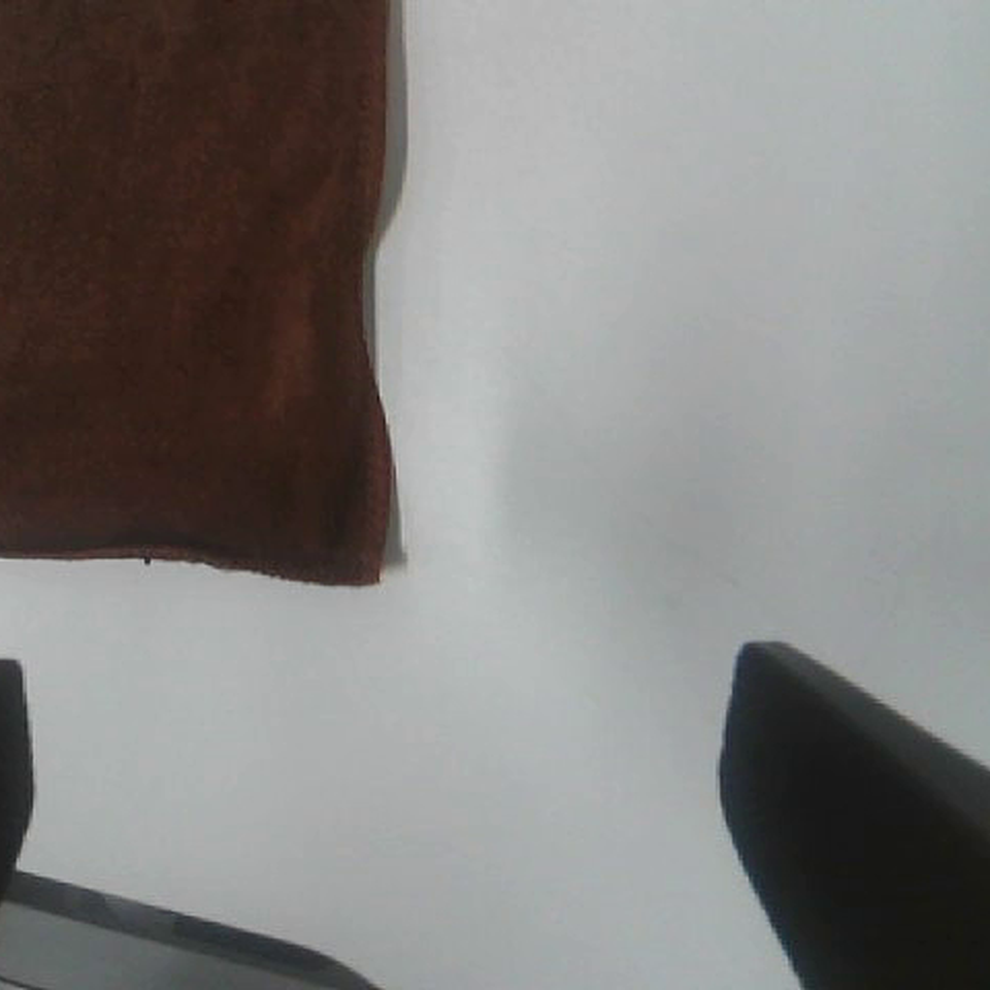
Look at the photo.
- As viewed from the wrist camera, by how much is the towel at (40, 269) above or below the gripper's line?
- up 2.8 centimetres
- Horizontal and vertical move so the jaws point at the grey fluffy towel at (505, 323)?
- There isn't a grey fluffy towel in this view.
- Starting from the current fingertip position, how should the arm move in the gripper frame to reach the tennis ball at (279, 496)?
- This photo doesn't show any tennis ball.
